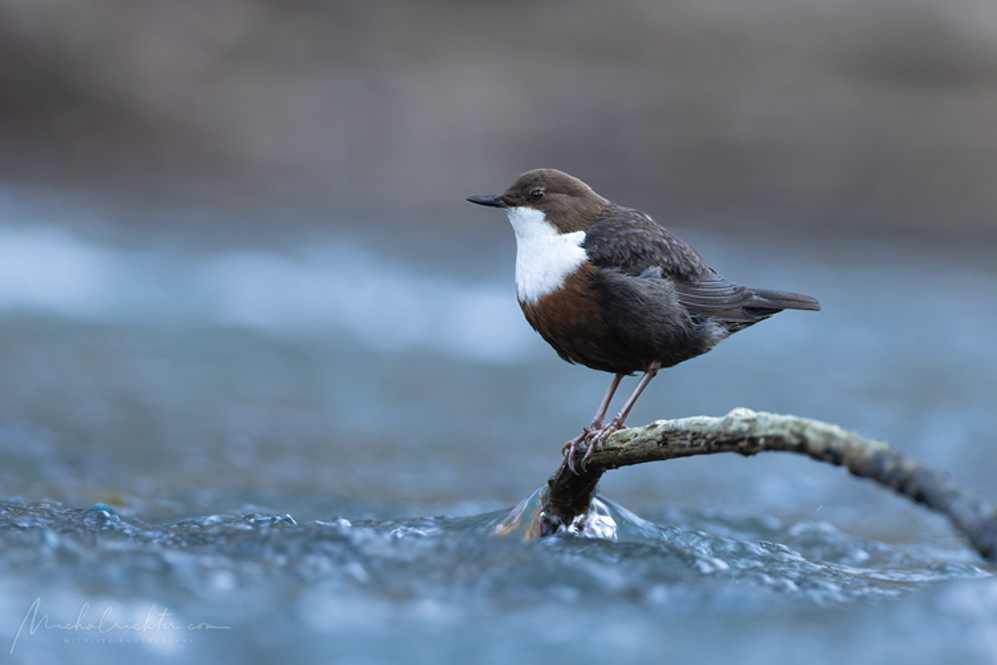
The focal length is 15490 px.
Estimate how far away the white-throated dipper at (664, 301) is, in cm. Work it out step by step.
Edge pixels: (568, 467), (817, 301)
Physical span ≈ 12.0 cm
Span in pixels = sqrt((817 - 568)^2 + (467 - 301)^2) = 299 px
Depth = focal length * physical span / span in pixels = 15490 * 12.0 / 299 = 621.7 cm
